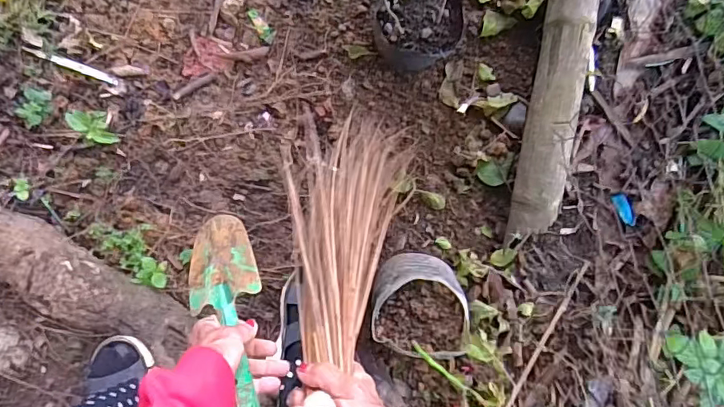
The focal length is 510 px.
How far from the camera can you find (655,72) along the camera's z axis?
1022 millimetres

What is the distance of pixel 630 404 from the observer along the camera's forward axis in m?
1.01

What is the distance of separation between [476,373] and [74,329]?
2.383 feet

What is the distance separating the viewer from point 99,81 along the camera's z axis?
0.81 meters

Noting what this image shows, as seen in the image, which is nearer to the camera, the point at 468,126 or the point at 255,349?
the point at 255,349

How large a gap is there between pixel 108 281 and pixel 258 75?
0.42 meters

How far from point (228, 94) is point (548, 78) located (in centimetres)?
56.1

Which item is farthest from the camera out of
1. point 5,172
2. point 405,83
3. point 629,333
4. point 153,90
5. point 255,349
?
point 629,333

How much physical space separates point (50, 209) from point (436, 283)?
623mm

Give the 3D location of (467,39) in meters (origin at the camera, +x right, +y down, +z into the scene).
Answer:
(0.195, -0.307, 0.958)

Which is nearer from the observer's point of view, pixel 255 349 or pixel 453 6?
pixel 255 349

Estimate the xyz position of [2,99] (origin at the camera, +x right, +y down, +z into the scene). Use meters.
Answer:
(-0.544, -0.157, 0.745)

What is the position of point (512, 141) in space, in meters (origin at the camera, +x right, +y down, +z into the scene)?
(0.283, -0.118, 0.976)

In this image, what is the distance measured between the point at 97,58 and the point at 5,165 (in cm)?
21.6

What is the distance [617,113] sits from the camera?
1037 millimetres

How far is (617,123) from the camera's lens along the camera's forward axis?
104.3cm

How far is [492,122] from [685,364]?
588 mm

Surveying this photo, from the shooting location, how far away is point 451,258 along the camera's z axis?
3.272 feet

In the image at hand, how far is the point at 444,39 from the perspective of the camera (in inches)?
33.60

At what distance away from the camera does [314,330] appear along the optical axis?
470 millimetres

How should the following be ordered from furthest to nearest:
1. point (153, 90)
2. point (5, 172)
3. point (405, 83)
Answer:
point (405, 83) > point (153, 90) > point (5, 172)

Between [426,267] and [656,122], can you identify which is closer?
[426,267]

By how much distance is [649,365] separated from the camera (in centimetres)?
102.5
